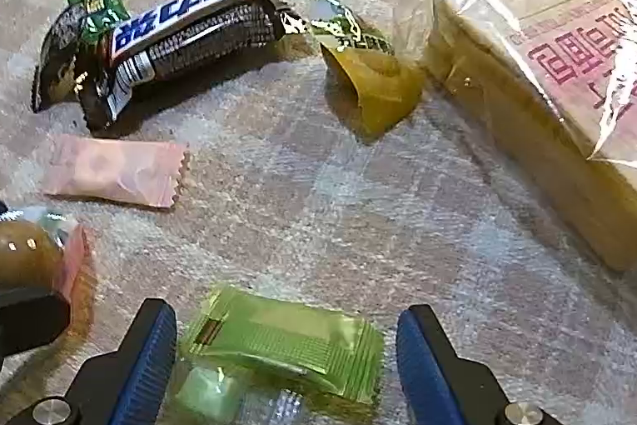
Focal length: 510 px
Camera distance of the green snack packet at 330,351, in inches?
Approx. 4.4 in

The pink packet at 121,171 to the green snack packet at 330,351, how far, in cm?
Approx. 8.5 cm

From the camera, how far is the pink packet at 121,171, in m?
Approx. 0.154 m

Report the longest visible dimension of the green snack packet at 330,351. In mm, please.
Approx. 46 mm

